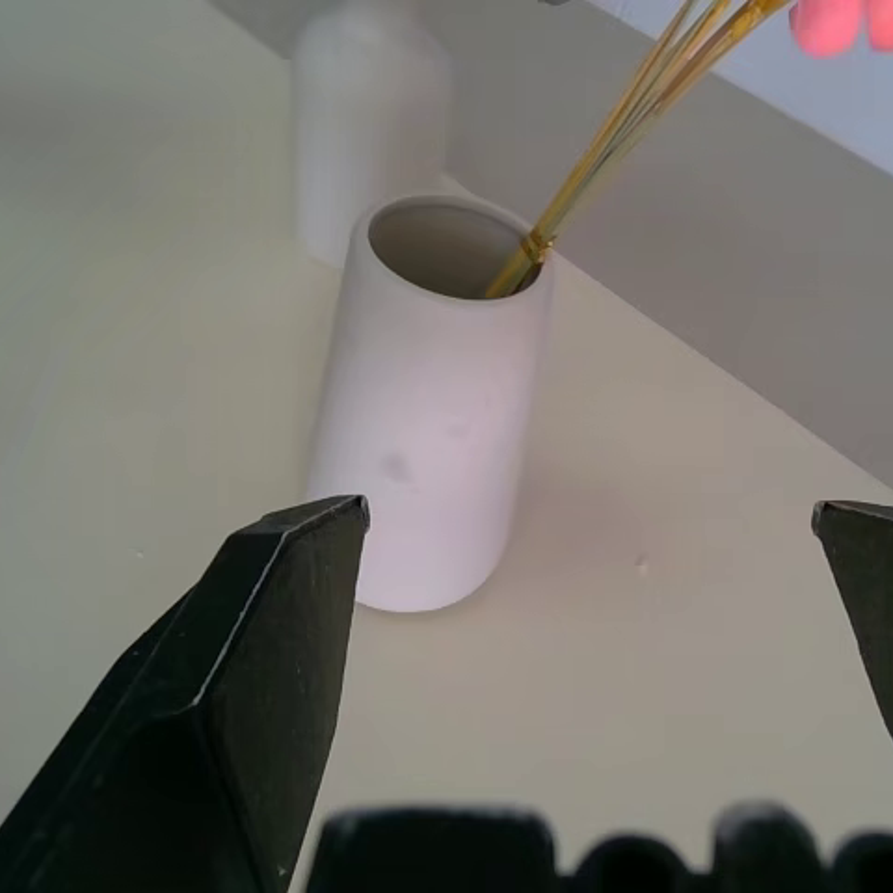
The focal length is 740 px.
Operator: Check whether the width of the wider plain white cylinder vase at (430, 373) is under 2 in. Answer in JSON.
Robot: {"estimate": false}
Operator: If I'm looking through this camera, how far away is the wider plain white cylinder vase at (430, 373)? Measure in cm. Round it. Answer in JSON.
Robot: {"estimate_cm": 20}
